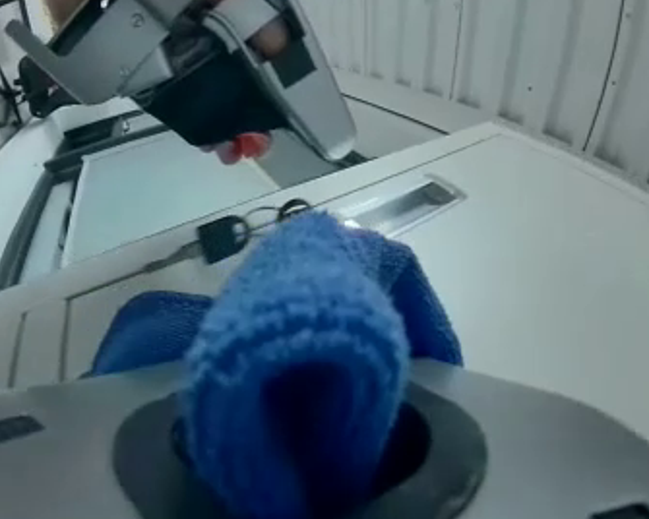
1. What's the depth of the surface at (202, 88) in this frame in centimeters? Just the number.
12.8
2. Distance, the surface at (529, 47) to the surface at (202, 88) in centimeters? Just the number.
145.8
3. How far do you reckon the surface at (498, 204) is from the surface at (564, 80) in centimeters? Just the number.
126.9
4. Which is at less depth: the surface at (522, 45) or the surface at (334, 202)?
surface at (334, 202)
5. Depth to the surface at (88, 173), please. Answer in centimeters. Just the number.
185.4
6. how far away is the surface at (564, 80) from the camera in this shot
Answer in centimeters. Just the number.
86.4
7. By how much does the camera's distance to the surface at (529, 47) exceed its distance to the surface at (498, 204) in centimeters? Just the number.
69.6
